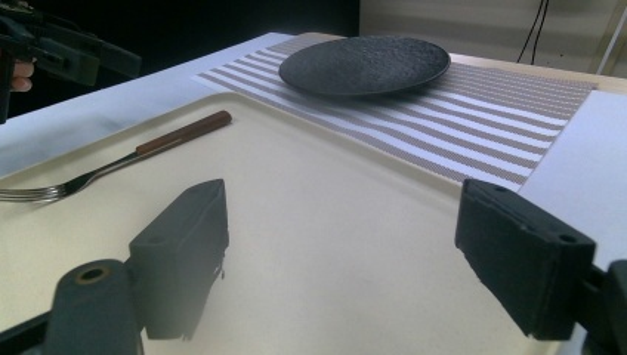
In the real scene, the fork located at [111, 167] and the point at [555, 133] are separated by 392 millimeters, point to point.
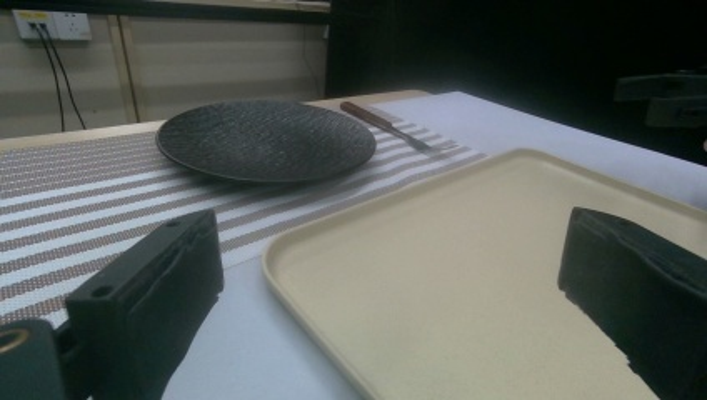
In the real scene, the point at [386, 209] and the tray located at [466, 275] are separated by 87 millimeters, point to point.
